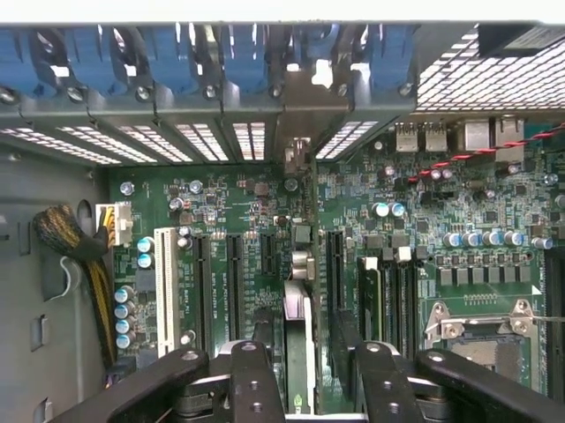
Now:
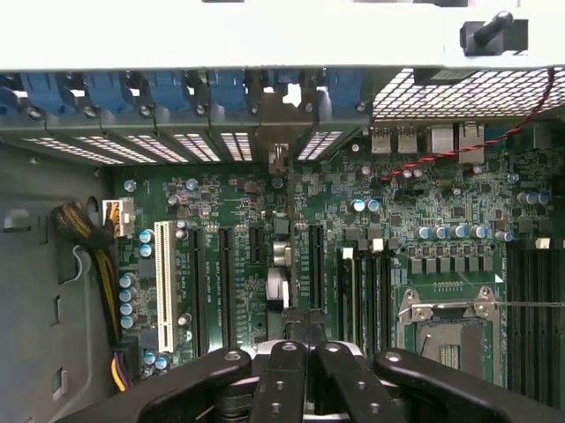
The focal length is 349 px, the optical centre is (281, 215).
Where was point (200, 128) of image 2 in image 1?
[210, 115]
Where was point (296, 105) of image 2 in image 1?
[327, 86]
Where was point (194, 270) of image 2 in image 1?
[199, 282]
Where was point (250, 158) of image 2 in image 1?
[262, 156]
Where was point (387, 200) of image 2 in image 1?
[413, 204]
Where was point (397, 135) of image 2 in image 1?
[424, 131]
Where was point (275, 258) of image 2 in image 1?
[295, 270]
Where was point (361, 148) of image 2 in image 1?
[384, 146]
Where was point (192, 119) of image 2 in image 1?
[200, 103]
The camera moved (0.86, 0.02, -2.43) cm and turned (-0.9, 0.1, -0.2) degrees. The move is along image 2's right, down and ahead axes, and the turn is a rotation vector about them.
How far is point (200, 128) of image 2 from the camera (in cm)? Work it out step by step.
In image 1: (210, 115)
Lens distortion: small
Without the rotation = (210, 115) rotated by (0.9, -0.1, 0.2) degrees = (209, 109)
Shift in y = 109 − 128 = -19 px
Pixels from centre = 109 − 215 = -106 px
Depth = (focal length × move down − pixels from centre × move ahead) ÷ shift = (349 × 0.02 − (-106) × (-2.43)) ÷ (-19) = (6.98 − 257.58) ÷ (-19) = -250.6 ÷ (-19) = 13.2 cm
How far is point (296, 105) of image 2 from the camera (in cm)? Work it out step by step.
In image 1: (327, 86)
Lens distortion: small
Without the rotation = (327, 86) rotated by (0.9, -0.1, 0.2) degrees = (327, 80)
Shift in x = 327 − 296 = 31 px
Pixels from centre = 327 − 281 = 46 px
Depth = (focal length × move right − pixels from centre × move ahead) ÷ shift = (349 × 0.86 − 46 × (-2.43)) ÷ 31 = (300.14 − (-111.78)) ÷ 31 = 411.92 ÷ 31 = 13.3 cm
